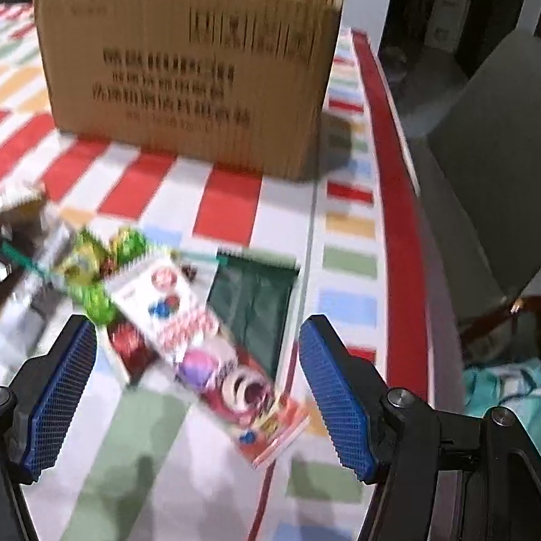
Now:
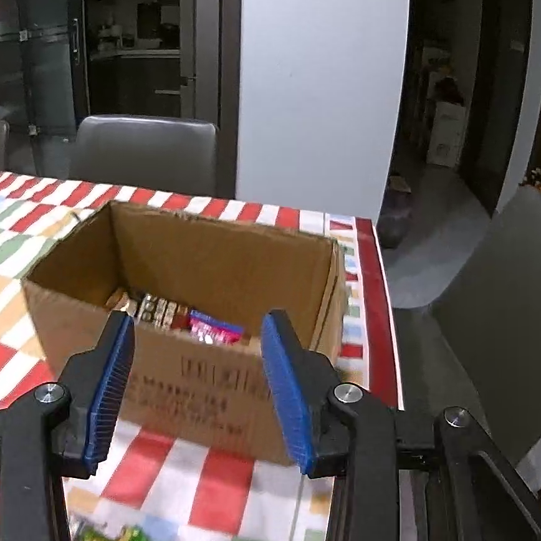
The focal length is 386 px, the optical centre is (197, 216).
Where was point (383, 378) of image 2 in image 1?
[385, 130]
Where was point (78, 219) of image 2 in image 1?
hidden
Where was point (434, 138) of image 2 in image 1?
[433, 21]
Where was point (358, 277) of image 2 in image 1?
[353, 62]
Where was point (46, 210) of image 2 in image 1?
hidden
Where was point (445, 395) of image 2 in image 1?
[443, 218]
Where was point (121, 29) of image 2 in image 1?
out of view
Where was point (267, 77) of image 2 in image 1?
out of view
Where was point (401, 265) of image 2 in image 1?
hidden
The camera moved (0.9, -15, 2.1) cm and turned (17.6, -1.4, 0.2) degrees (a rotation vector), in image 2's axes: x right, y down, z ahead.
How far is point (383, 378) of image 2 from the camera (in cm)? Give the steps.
Match in image 1: (385, 130)
Lens distortion: too large to triangulate
Depth by eye ≈ 35.0 cm
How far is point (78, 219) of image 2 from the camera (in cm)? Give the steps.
Match in image 1: hidden, so can't triangulate
Depth by eye ≈ 65.3 cm
